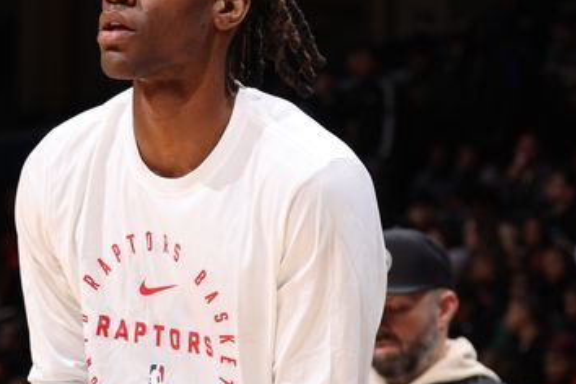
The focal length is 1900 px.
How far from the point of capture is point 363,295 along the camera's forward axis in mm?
3018

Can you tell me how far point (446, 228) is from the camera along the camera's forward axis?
39.5 feet

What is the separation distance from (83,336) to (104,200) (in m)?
0.26

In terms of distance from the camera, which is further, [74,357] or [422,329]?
[422,329]

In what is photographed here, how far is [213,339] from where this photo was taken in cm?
307

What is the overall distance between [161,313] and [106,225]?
0.64 ft

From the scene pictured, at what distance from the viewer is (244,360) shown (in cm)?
307

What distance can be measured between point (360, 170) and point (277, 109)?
0.21m

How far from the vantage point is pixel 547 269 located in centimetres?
1103

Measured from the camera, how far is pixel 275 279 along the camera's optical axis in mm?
3056

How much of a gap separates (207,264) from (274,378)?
0.22 meters

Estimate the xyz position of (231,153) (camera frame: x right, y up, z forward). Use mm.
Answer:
(-93, 63, 3144)

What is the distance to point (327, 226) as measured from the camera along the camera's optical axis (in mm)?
3000

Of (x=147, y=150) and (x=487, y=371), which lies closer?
(x=147, y=150)

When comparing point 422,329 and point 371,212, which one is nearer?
point 371,212

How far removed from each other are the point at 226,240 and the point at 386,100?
36.3 feet

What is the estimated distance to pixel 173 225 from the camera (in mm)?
3131

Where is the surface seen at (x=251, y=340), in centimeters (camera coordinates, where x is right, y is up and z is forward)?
(-6, -24, 307)

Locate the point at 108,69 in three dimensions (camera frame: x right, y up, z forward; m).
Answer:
(-0.29, 0.20, 3.11)

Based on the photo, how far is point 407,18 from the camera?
2011cm

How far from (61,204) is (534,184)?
9842mm
